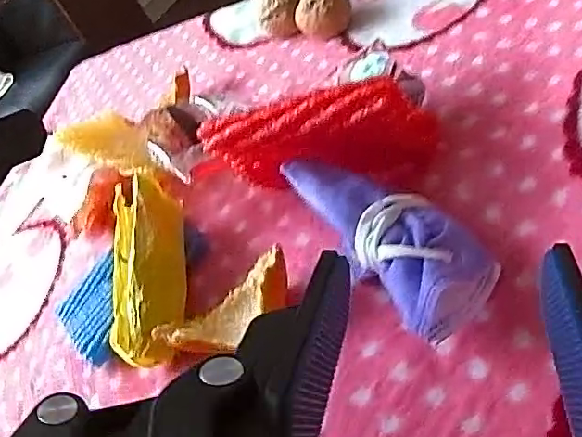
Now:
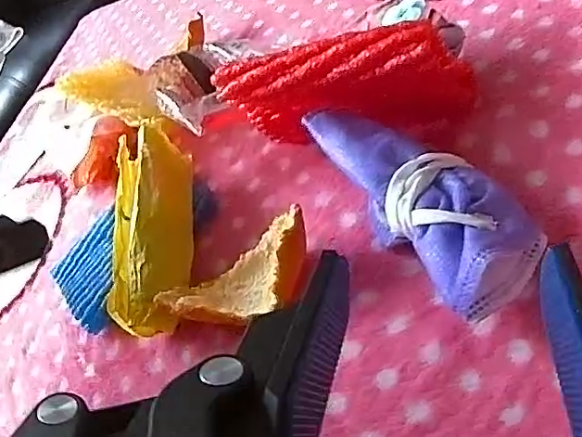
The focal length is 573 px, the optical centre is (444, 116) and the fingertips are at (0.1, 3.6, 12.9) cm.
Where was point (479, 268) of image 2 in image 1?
[434, 296]
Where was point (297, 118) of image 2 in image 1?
[275, 166]
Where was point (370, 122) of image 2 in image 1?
[340, 168]
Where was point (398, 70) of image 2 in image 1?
[363, 122]
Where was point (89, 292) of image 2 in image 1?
[91, 330]
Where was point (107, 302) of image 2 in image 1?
[109, 337]
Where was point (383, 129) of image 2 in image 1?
[352, 175]
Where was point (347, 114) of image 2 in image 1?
[320, 162]
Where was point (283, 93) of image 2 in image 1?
[262, 144]
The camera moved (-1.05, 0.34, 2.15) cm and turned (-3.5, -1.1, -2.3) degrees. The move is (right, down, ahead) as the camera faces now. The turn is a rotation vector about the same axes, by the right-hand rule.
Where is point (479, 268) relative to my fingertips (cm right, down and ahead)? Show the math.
Same point in image 1: (434, 296)
Lens distortion: small
With the camera's turn undone = (434, 296) rotated by (3.5, 1.1, 2.3) degrees = (439, 258)
Shift in x = 439 - 479 = -40 px
Pixels from centre = 439 - 444 = -5 px
Depth = (focal length · move right - pixels from centre · move ahead) / shift = (573 · (-1.05) - (-5) · 2.15) / (-40) = (-601.65 - (-10.75)) / (-40) = -590.9 / (-40) = 14.8 cm
Right of the camera = (x - centre x) · depth / focal length = (479 - 444) · 14.8 / 573 = 0.9 cm
Down from the camera = (y - centre y) · depth / focal length = (268 - 116) · 14.8 / 573 = 3.9 cm
From the fingertips = (right, down, depth) - fingertips = (0.9, 3.9, 14.8) - (0.1, 3.6, 12.9) = (0.8, 0.3, 1.9) cm
Would closing now pinch that exact spot? no
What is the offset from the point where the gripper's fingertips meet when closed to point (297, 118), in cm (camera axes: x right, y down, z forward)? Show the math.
Same point in image 1: (275, 166)
Lens distortion: too large to triangulate
Estimated depth ≈ 21.3 cm
Right of the camera = (x - centre x) · depth / focal length = (297 - 444) · 21.3 / 573 = -5.5 cm
Down from the camera = (y - centre y) · depth / focal length = (118 - 116) · 21.3 / 573 = 0.1 cm
From the fingertips = (right, down, depth) - fingertips = (-5.5, 0.1, 21.3) - (0.1, 3.6, 12.9) = (-5.6, -3.5, 8.4) cm
Would closing now pinch that exact spot? no
